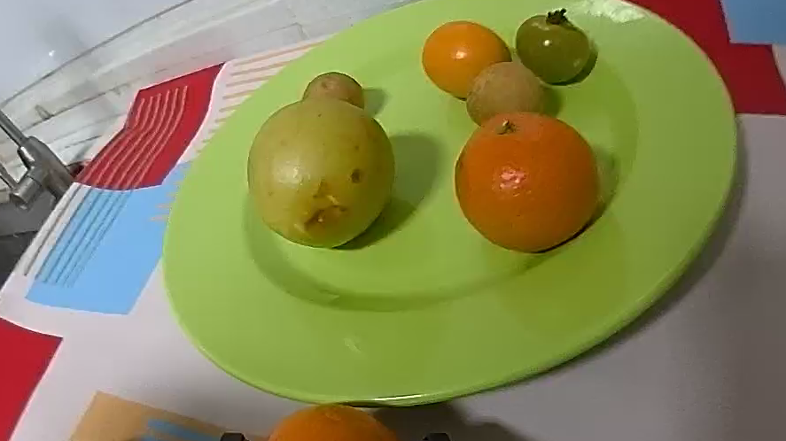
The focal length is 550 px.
Operator: If the photo were rotated 90 degrees counterclockwise, would the green fruit @ (x=322, y=158) appear above or below the small orange fruit @ (x=460, y=50)?
Robot: below
Operator: If I want to set a napkin beside the small orange fruit @ (x=460, y=50) on the side facing the green fruit @ (x=322, y=158), which side of the small orange fruit @ (x=460, y=50) is that in the image, right or left?
Robot: left
